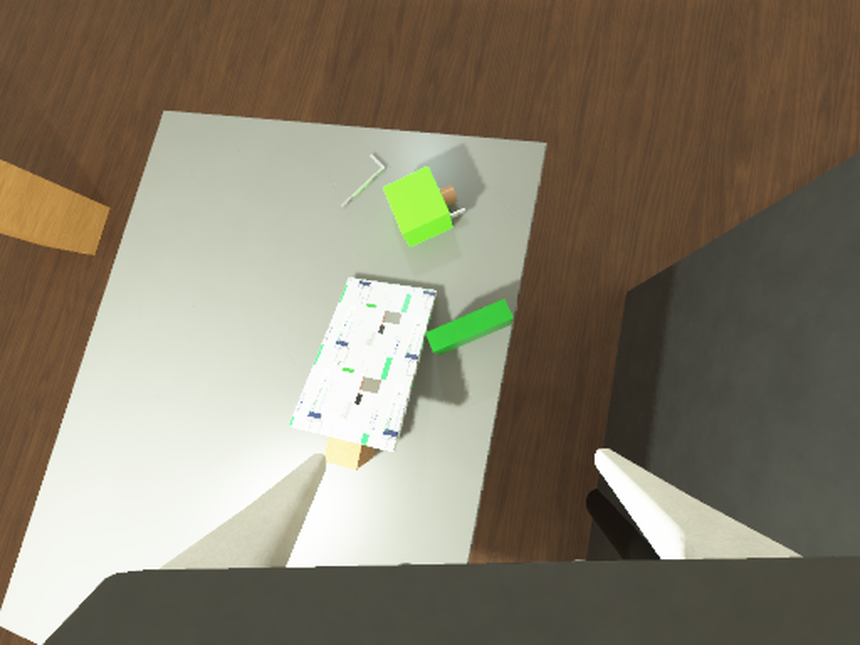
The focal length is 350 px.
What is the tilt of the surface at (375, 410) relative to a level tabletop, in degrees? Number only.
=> 19
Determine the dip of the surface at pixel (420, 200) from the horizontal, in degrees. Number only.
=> 0
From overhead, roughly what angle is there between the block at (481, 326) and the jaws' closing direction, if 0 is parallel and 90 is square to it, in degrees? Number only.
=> 21
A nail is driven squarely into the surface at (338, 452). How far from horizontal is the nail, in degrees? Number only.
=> 90
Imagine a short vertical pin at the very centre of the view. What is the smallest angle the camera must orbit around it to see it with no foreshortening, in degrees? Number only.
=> 77
